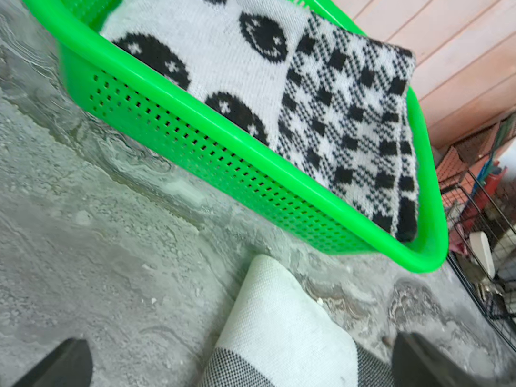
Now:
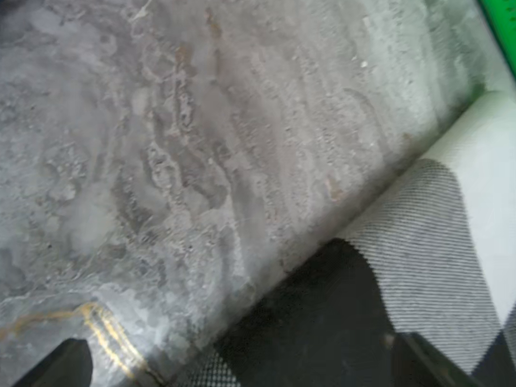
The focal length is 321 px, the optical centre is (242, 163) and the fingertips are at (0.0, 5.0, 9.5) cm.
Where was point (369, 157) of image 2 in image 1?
[183, 376]
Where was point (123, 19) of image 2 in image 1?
out of view
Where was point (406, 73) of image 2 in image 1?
[195, 284]
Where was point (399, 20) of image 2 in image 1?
[175, 249]
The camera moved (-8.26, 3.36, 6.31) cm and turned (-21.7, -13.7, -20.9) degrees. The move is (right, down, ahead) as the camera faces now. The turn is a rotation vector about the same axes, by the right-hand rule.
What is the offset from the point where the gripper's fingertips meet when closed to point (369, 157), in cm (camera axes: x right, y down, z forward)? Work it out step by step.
Match in image 1: (183, 376)
Lens distortion: small
Without the rotation = (183, 376) rotated by (21.7, 13.7, 20.9) degrees = (222, 213)
Disparity in x = 222 − 369 = -147 px
Pixels from centre = 222 − 242 = -20 px
Depth = (focal length × move right − pixels from centre × move ahead) / disparity = (321 × (-8.26) − (-20) × 6.31) / (-147) = (-2651.46 − (-126.2)) / (-147) = -2525.26 / (-147) = 17.2 cm
Right of the camera = (x − centre x) × depth / focal length = (369 − 242) × 17.2 / 321 = 6.8 cm
Down from the camera = (y − centre y) × depth / focal length = (157 − 163) × 17.2 / 321 = -0.3 cm
Offset = (right, down, depth) − fingertips = (6.8, -0.3, 17.2) − (0.0, 5.0, 9.5) = (6.8, -5.3, 7.7) cm
Between the fingers? no
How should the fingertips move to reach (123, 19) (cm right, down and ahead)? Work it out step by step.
Match in image 1: out of view, so can't triangulate
Estimated depth ≈ 12.3 cm
Right of the camera ≈ -4.6 cm
Down from the camera ≈ -5.2 cm
Offset = (right, down, depth) − fingertips = (-4.6, -5.2, 12.3) − (0.0, 5.0, 9.5) = (-4.6, -10.2, 2.8) cm
Between the fingers? no
